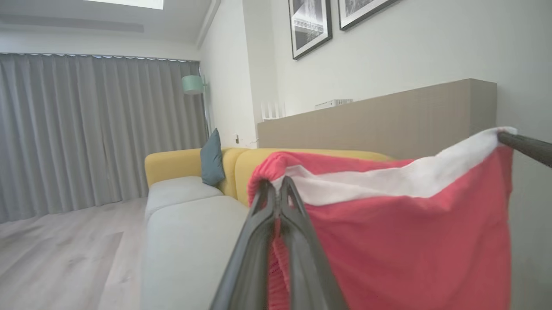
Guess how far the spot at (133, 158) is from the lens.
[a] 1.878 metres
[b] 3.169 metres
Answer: [b]
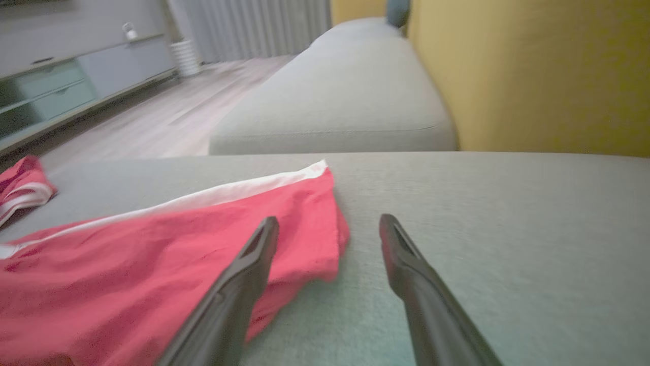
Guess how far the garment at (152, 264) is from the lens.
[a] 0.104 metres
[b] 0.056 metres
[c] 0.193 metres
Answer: [c]
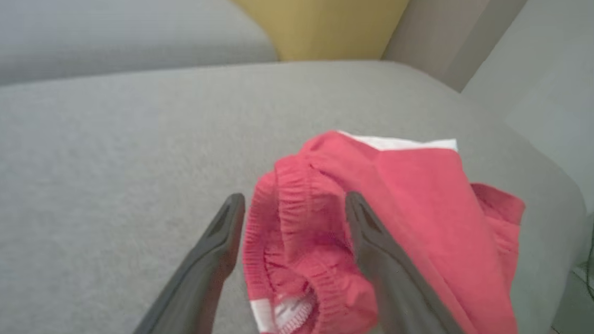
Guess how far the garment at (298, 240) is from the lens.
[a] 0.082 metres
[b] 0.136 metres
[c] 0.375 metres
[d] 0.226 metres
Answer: [b]
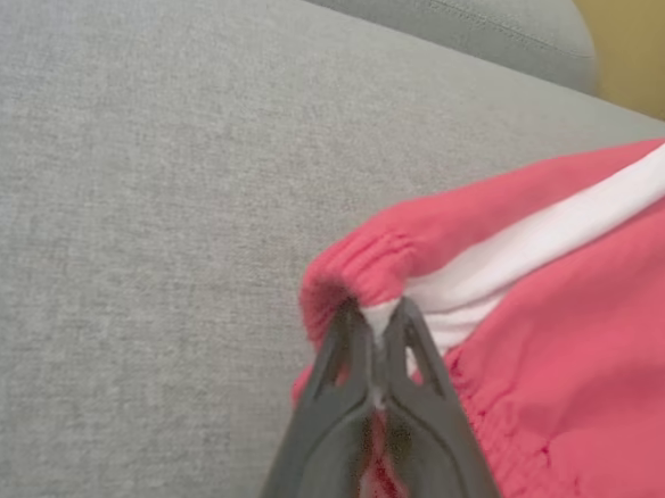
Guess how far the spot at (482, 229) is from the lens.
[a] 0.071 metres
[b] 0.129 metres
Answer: [b]
